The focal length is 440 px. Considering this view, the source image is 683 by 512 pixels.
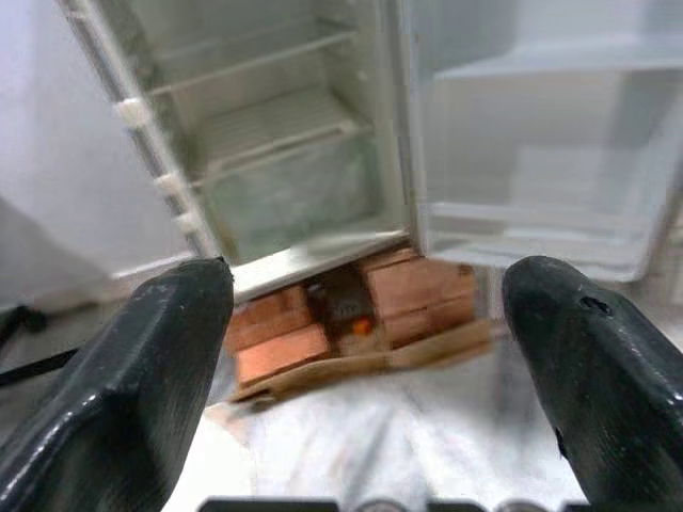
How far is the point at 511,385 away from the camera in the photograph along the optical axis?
90.5 cm

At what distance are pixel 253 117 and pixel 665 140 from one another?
2.427 ft

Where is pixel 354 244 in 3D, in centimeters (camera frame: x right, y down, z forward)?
(2.4, -2.2, 94.4)

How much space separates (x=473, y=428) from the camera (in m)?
0.849

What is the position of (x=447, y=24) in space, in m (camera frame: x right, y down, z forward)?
(0.139, -0.309, 0.580)

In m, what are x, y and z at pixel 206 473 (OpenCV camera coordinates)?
(-0.274, 0.436, 0.867)

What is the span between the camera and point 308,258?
93.1 cm

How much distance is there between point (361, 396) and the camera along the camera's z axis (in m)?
0.934

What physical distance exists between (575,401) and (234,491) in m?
0.903

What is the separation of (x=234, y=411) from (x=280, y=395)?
0.349ft

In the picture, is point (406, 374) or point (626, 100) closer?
point (626, 100)

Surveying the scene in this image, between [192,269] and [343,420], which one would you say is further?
[343,420]

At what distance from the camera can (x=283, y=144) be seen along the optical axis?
0.848 metres

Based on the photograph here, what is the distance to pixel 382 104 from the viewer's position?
743mm

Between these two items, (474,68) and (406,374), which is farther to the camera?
(406,374)

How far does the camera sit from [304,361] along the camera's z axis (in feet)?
3.138

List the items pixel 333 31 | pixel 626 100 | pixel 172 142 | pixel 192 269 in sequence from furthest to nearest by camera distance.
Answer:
1. pixel 333 31
2. pixel 172 142
3. pixel 626 100
4. pixel 192 269

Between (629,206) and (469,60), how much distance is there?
0.339 m

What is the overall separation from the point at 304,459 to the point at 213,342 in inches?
33.66

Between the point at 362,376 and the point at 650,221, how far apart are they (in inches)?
24.34

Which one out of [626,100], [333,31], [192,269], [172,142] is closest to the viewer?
[192,269]

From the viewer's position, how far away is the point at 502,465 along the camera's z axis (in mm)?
791

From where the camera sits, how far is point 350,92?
90.5 centimetres
